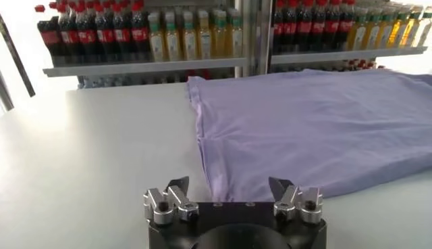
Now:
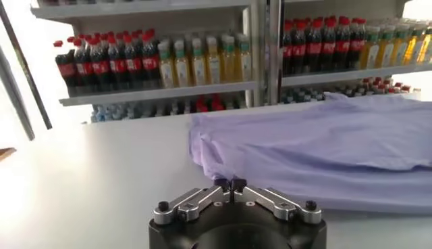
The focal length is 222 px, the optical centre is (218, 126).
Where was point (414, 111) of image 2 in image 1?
[391, 86]
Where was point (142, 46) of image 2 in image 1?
[131, 16]
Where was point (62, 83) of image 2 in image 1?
[46, 52]
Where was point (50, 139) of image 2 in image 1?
[41, 102]
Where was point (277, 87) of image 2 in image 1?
[267, 65]
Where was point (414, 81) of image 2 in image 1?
[396, 64]
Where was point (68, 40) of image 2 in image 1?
[50, 5]
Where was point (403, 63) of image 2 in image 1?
[387, 46]
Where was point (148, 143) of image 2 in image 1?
[142, 107]
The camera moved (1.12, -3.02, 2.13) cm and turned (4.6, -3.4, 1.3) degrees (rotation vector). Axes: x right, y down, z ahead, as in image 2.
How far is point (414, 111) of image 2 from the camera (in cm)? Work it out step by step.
In image 1: (391, 86)
Lens distortion: small
Corrected for the turn = (391, 86) rotated by (-4.6, 3.4, -1.3) degrees = (410, 98)
Disparity in y = 98 − 111 = -13 px
Pixels from centre = 98 − 126 = -28 px
Depth = (focal length × move down − pixels from centre × move ahead) ÷ disparity = (222 × (-3.02) − (-28) × 2.13) ÷ (-13) = (-670.44 − (-59.64)) ÷ (-13) = -610.8 ÷ (-13) = 47.0 cm
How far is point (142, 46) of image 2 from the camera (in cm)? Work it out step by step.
In image 1: (131, 16)
Lens distortion: small
Corrected for the turn = (131, 16) rotated by (-4.6, 3.4, -1.3) degrees = (146, 41)
Disparity in y = 41 − 46 = -5 px, too small to triangulate
Depth by eye ≈ 96.6 cm
